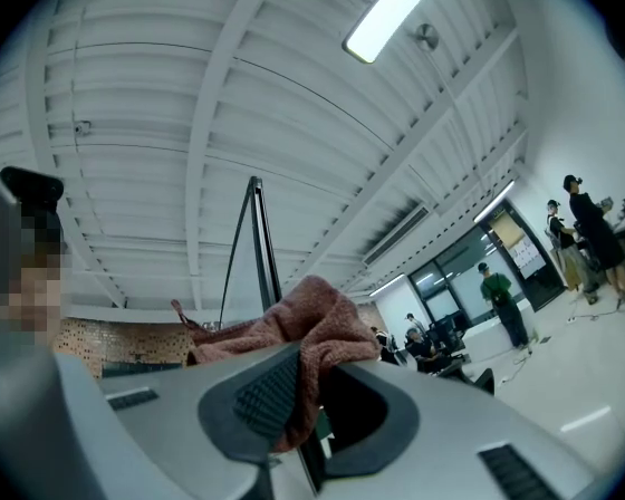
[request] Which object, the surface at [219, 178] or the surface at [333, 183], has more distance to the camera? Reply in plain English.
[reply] Checking the surface at [219, 178] against the surface at [333, 183], the farther from the camera turns out to be the surface at [333, 183].
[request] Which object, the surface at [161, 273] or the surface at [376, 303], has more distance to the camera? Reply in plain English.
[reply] Checking the surface at [161, 273] against the surface at [376, 303], the farther from the camera turns out to be the surface at [376, 303].
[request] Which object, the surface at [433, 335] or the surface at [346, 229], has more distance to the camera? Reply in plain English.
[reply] Checking the surface at [433, 335] against the surface at [346, 229], the farther from the camera turns out to be the surface at [433, 335].
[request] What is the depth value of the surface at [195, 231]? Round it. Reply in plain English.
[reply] The z-distance from the camera to the surface at [195, 231] is 1.5 m.
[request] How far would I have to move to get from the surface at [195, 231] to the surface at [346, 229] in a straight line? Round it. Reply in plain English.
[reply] A string stretched from the surface at [195, 231] to the surface at [346, 229] would measure 1.7 m.
